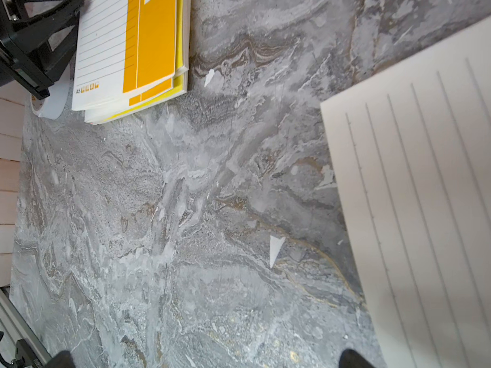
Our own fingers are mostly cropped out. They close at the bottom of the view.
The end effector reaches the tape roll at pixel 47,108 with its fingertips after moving 236 millimeters left, 38 millimeters up and 349 millimeters forward.
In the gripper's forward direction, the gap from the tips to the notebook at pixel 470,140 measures 53 millimeters.
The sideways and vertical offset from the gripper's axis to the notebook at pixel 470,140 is 110 millimeters right and 62 millimeters up.
